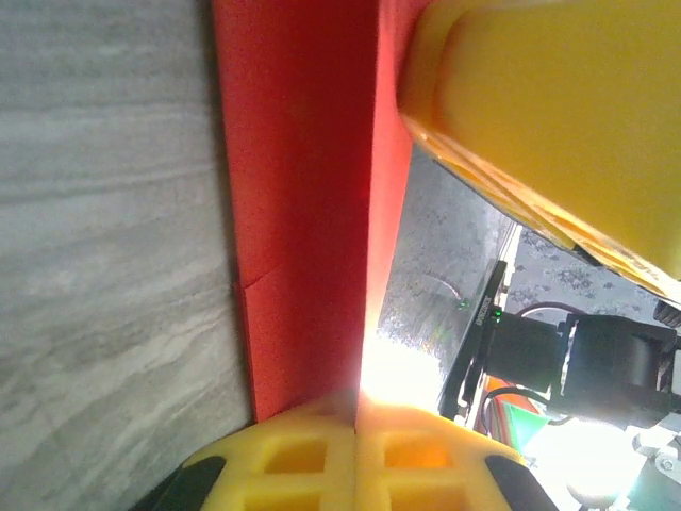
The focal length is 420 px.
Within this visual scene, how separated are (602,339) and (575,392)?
0.048 m

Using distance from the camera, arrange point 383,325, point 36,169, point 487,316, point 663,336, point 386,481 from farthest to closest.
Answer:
point 487,316 → point 663,336 → point 383,325 → point 386,481 → point 36,169

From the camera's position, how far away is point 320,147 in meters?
0.057

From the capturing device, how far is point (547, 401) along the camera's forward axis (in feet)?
1.161

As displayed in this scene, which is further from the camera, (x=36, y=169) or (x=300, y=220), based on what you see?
(x=300, y=220)

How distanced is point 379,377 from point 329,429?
77 millimetres

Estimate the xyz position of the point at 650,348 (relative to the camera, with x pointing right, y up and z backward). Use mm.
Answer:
(234, -71, -317)

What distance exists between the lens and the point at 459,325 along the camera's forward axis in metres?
0.291

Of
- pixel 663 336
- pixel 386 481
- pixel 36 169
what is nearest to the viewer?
pixel 36 169

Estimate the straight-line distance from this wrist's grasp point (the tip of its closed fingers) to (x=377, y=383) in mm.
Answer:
56

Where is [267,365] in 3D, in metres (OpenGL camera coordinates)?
(-0.013, -0.019, -0.071)

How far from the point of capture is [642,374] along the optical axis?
0.312 meters

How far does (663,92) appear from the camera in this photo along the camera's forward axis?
4.5 cm

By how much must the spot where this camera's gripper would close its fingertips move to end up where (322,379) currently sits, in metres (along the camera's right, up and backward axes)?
(-0.006, 0.012, 0.015)

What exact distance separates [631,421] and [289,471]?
342 mm

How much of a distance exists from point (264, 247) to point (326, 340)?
0.021 m

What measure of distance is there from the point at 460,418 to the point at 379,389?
10.14 inches

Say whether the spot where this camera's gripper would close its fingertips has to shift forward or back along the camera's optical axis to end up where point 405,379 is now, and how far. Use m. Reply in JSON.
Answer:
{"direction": "forward", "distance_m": 0.092}

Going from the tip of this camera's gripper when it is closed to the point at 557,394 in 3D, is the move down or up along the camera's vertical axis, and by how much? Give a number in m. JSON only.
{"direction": "down", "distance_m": 0.080}

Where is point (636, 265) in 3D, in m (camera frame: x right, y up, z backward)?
(0.041, -0.001, -0.059)

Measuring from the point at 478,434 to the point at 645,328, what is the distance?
33.5 cm

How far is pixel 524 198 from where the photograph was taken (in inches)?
2.47

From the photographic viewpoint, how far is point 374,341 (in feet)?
0.429

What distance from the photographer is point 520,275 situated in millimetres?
700

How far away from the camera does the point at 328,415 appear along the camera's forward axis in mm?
77

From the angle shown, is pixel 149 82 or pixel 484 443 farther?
pixel 484 443

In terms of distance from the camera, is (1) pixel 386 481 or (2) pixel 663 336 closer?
(1) pixel 386 481
